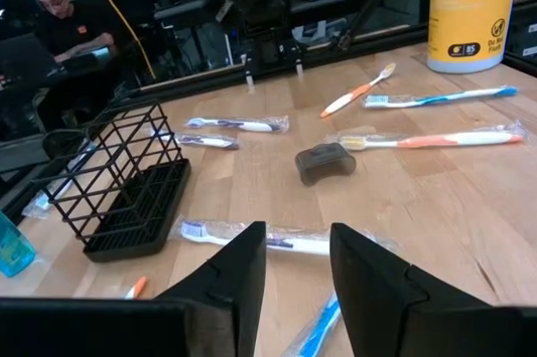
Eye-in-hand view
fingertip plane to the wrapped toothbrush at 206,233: 18 cm
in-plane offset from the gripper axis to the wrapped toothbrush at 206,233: left by 7 cm, then down by 10 cm
